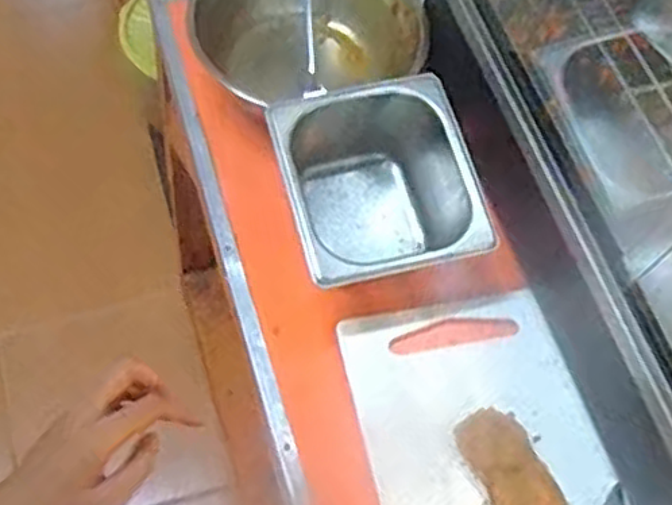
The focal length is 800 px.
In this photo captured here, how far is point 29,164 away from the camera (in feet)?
6.56

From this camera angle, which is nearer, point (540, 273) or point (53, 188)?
point (540, 273)

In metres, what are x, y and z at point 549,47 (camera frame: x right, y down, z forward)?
(0.192, -0.185, 0.757)

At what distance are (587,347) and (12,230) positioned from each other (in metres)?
1.69

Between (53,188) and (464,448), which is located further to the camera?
(53,188)

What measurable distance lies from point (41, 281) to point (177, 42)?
1340 millimetres

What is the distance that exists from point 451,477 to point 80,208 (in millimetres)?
1583

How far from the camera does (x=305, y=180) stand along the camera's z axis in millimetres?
788

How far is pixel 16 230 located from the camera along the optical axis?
80.41 inches

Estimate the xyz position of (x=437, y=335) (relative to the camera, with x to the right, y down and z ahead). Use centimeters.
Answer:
(9.3, 7.7, 75.3)

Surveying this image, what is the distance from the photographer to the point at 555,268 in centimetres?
77.4

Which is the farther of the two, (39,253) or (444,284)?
(39,253)

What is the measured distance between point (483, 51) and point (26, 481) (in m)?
0.55

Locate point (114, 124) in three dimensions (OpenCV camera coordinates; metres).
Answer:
(-0.576, -0.331, 2.043)

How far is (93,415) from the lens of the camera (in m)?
0.52

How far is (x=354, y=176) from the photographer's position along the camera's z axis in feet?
2.64

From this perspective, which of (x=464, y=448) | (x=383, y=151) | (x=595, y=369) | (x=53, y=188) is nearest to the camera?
(x=464, y=448)

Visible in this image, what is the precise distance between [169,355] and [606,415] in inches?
40.82

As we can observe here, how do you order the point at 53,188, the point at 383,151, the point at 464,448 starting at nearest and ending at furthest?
1. the point at 464,448
2. the point at 383,151
3. the point at 53,188

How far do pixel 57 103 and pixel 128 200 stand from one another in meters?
0.31

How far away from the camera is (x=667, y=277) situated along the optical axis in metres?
0.70

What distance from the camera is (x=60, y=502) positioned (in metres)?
0.51

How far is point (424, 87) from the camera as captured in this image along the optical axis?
0.74 m
